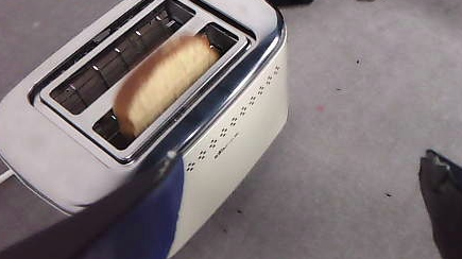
Tell the distance of the fingers tips to the toaster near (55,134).
(A) 316 mm
(B) 174 mm
(C) 96 mm
(D) 53 mm
Answer: (A)
